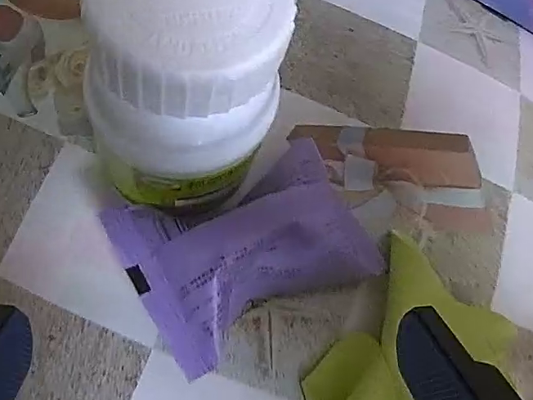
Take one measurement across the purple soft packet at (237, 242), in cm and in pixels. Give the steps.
True size ≈ 7.9 cm
Edge pixels: (140, 299), (334, 187)
Size in the image = √((334 - 140)² + (299 - 187)²) = 224 px
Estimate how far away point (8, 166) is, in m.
0.196
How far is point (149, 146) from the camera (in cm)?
13.2
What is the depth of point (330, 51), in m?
0.233
